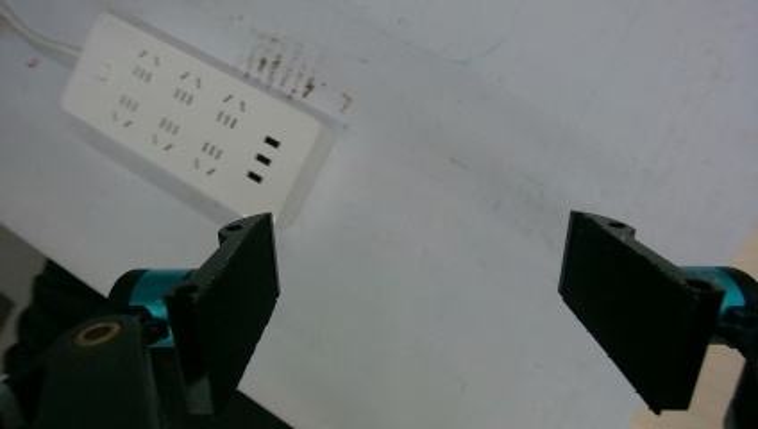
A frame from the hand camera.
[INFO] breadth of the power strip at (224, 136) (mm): 86
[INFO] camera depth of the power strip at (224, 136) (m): 0.283
